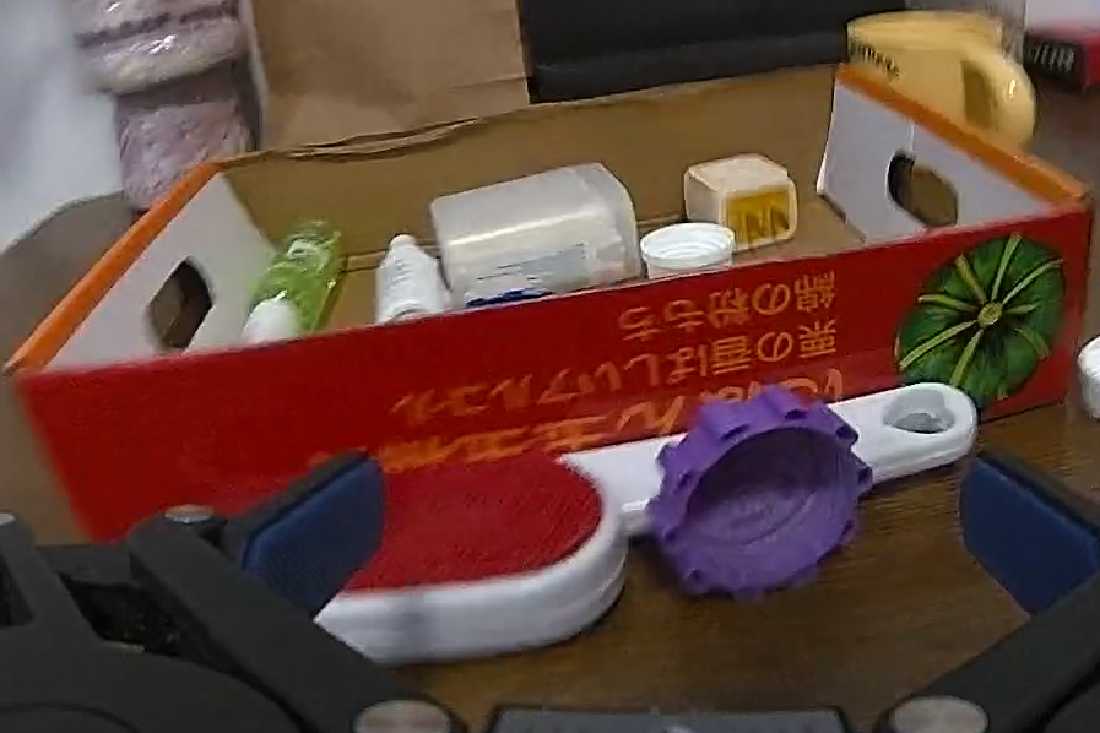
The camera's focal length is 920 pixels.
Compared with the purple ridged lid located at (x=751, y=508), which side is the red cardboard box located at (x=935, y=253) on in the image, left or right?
Right
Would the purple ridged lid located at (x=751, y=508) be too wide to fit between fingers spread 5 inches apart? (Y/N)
N
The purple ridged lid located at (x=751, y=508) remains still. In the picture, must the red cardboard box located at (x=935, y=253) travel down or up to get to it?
Down
